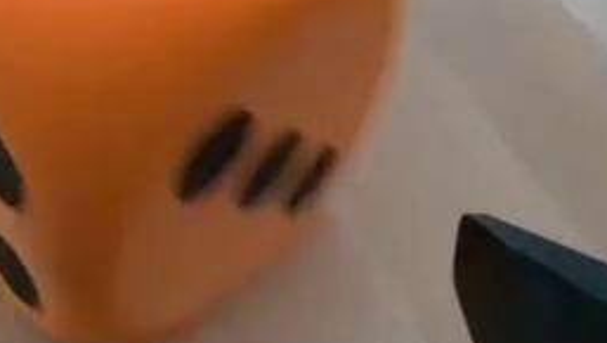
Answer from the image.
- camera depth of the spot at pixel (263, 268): 16.1 cm
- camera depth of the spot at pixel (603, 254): 18.3 cm
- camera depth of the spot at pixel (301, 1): 10.7 cm
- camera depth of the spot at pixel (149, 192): 10.5 cm
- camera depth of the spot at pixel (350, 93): 13.7 cm
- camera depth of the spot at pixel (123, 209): 10.4 cm
